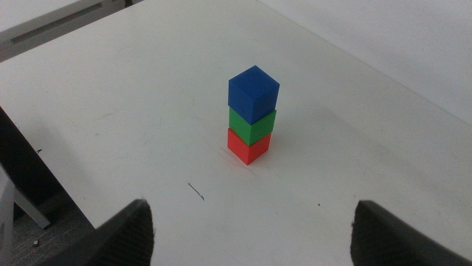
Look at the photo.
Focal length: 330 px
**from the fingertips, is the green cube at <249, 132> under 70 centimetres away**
yes

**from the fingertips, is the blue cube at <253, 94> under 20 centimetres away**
no

